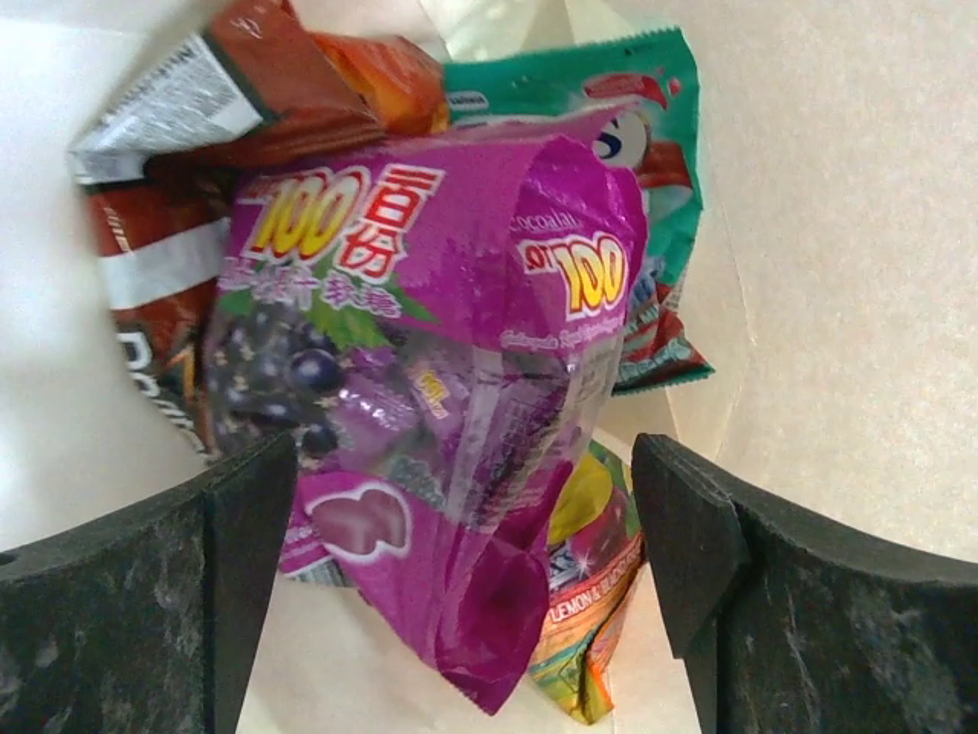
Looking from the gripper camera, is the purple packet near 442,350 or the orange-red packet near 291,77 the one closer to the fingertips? the purple packet
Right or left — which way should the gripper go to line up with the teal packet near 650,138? right
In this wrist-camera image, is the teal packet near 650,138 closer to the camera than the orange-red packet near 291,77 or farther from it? farther
